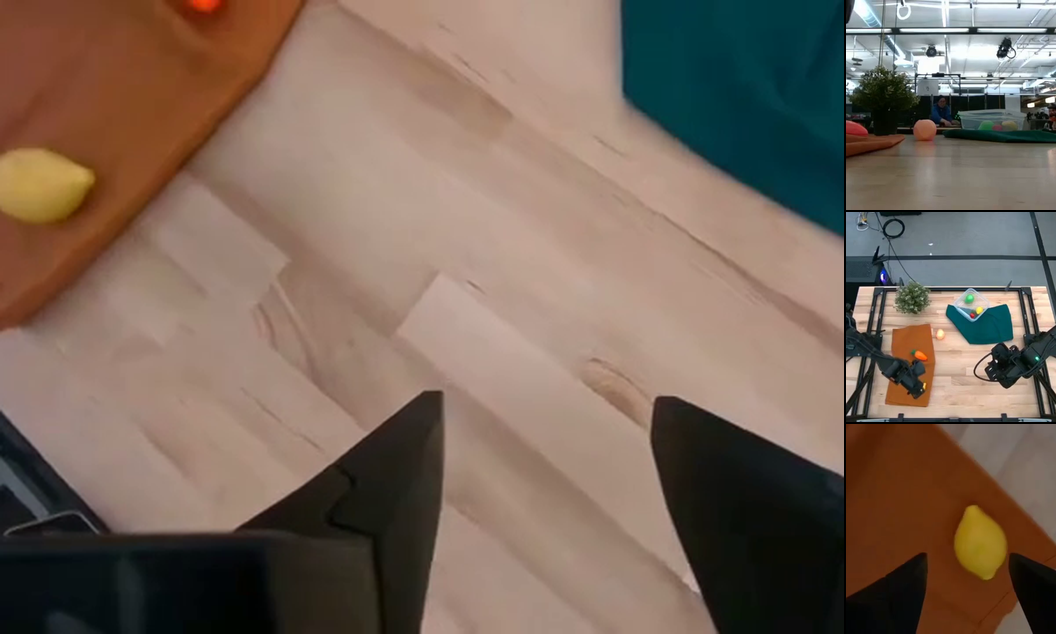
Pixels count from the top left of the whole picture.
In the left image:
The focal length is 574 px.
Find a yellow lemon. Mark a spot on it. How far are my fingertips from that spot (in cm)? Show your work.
Where the fingertips would meet: at (543, 419), depth: about 10.9 cm
Yellow lemon: at (39, 185), depth: about 33.4 cm
Forward = object depth - fingertip depth = 33.4 - 10.9 = 22.5 cm
Right of the fingertips: about -27.5 cm
Down from the fingertips: about -9.9 cm
Straight-line distance = sqrt(forward^2 + right^2 + down^2) = sqrt(22.5^2 + (-27.5)^2 + (-9.9)^2) = 36.9 cm
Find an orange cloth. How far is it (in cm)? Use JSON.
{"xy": [97, 121], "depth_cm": 36.4}
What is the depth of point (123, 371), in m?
0.348
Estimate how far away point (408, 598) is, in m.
0.075
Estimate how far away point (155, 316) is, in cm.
34.7
